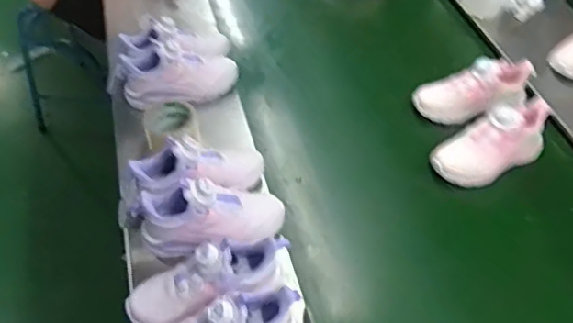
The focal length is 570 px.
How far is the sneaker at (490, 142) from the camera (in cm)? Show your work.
Edges: (434, 169), (551, 110)
Actual size parallel to the image plane ~ 22.9 cm
Size in pixels = sqrt((551 - 434)**2 + (169 - 110)**2) = 131 px
Distance = focal length * actual size / size in pixels = 570 * 22.9 / 131 = 99.6 cm
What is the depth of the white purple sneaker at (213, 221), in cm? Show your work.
Edges: (141, 229), (283, 204)
Actual size parallel to the image plane ~ 21.2 cm
Size in pixels = sqrt((283 - 141)**2 + (229 - 204)**2) = 144 px
Distance = focal length * actual size / size in pixels = 570 * 21.2 / 144 = 83.9 cm
